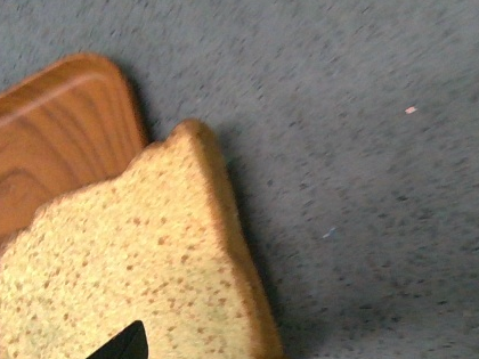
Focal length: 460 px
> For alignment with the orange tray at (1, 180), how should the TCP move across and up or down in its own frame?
6.5 inches to the left, then 1.2 inches down
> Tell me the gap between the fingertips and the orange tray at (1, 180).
Roughly 8.9 inches
